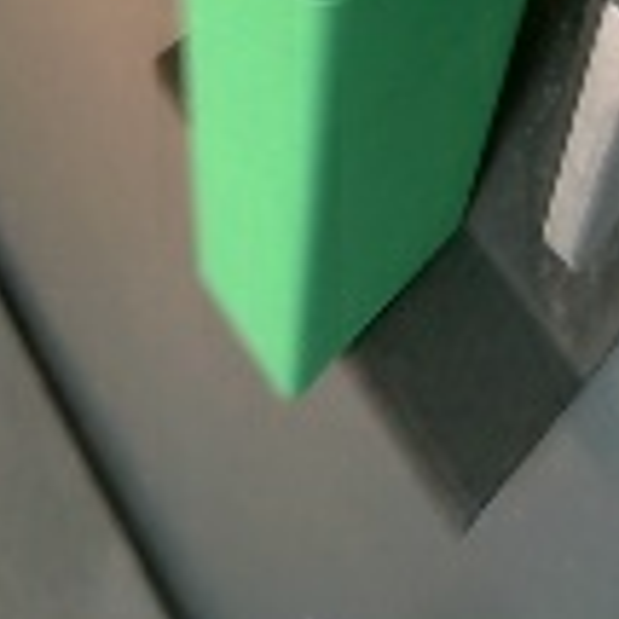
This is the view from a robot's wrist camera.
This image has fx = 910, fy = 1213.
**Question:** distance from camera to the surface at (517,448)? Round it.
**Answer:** 21 centimeters.

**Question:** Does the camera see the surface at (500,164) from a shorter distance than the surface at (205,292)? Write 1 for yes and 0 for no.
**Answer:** 1

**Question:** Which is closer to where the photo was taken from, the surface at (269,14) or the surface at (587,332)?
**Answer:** The surface at (269,14).

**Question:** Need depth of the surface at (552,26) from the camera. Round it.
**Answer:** 21 centimeters.

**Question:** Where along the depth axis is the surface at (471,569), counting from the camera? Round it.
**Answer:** 25 centimeters.

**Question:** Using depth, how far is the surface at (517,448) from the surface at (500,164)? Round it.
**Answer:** 5 centimeters.

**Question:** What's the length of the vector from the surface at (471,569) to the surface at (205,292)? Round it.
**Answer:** 10 centimeters.

